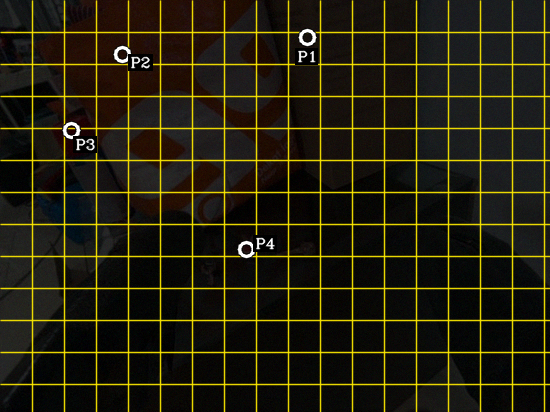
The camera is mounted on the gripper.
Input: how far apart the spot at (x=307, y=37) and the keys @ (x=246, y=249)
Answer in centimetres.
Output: 30.4 cm
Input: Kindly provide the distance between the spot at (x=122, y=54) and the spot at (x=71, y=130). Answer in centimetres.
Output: 17.3 cm
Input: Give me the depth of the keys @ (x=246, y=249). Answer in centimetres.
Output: 49.5 cm
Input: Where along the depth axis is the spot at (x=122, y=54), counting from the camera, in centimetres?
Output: 42.4 cm
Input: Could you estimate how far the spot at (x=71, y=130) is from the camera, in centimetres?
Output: 52.5 cm
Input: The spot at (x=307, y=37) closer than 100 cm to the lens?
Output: Yep
